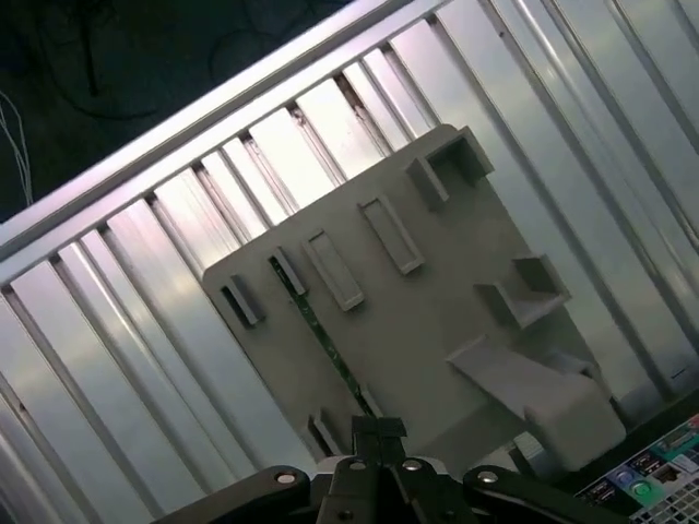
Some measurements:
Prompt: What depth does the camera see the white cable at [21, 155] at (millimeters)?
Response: 1133 mm.

